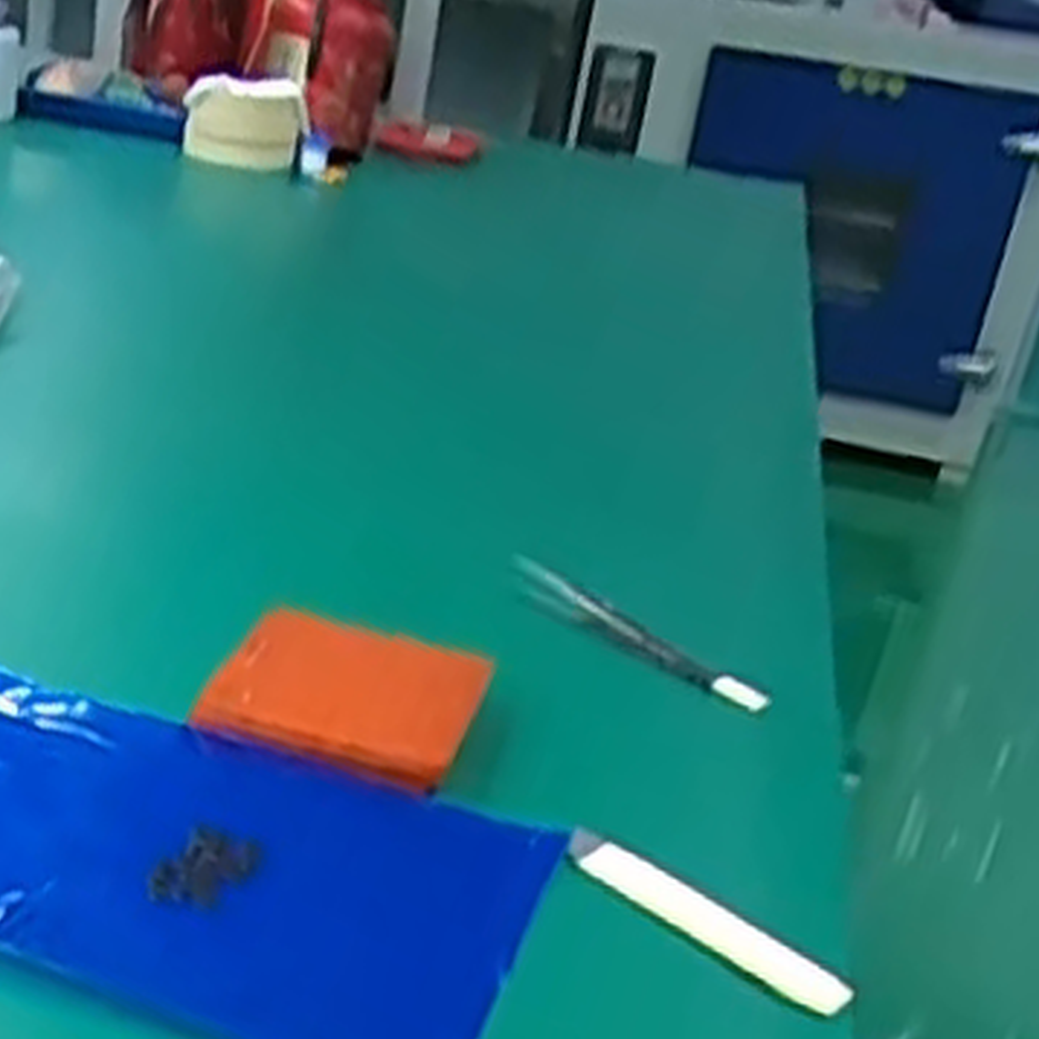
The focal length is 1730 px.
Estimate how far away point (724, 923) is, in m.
0.534
